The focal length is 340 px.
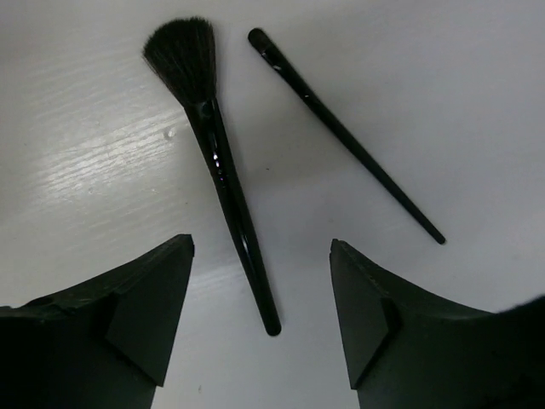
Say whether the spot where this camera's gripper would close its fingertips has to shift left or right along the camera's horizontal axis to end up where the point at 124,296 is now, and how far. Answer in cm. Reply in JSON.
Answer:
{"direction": "left", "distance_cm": 3.1}

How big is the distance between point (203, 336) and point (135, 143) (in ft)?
0.429

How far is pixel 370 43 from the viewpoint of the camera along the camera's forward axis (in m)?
0.183

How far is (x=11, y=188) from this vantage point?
0.596ft

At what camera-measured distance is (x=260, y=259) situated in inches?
8.11

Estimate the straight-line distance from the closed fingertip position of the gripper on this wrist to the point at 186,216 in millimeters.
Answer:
67

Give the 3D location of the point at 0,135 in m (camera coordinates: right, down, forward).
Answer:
(-0.143, -0.038, 0.174)

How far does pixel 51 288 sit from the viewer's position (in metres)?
0.200

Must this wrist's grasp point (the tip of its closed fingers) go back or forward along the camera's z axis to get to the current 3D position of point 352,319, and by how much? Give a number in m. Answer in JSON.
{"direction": "back", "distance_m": 0.043}

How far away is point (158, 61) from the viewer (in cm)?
16.4

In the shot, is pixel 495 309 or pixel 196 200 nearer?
pixel 196 200

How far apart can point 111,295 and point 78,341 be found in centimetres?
1.7

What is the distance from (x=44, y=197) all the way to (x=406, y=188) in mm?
213

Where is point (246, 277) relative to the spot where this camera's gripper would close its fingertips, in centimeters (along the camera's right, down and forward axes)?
(-1.0, 2.8, 6.4)

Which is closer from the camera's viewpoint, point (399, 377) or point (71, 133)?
point (399, 377)

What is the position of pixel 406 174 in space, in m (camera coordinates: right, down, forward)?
(0.083, -0.021, 0.207)

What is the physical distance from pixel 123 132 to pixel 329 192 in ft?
0.402

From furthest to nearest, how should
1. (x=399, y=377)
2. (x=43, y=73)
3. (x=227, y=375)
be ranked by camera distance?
(x=227, y=375)
(x=43, y=73)
(x=399, y=377)

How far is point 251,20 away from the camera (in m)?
0.173

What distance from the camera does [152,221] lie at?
19.6 cm

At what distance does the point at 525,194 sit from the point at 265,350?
0.205 m

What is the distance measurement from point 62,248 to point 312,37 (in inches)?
7.31

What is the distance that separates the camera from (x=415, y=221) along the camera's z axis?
0.217 m

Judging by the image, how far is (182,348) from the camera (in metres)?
0.223

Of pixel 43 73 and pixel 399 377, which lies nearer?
pixel 399 377

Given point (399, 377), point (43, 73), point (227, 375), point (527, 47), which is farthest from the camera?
point (227, 375)

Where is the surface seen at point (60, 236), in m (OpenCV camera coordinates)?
(-0.123, 0.017, 0.192)
